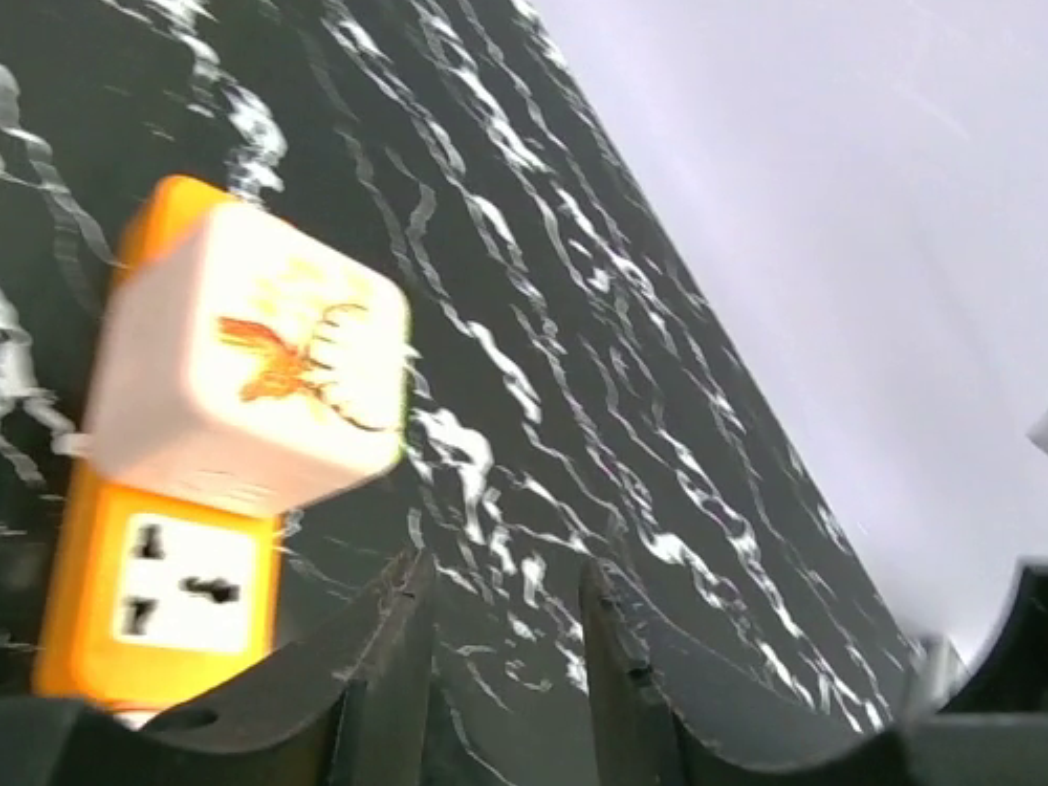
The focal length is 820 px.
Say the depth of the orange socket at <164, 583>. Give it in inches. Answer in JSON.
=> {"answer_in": 8.3}
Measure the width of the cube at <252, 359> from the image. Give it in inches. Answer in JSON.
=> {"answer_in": 3.3}
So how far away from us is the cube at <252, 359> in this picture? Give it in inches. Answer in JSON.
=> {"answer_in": 7.0}
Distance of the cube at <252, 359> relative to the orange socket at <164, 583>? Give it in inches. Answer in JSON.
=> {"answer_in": 2.8}
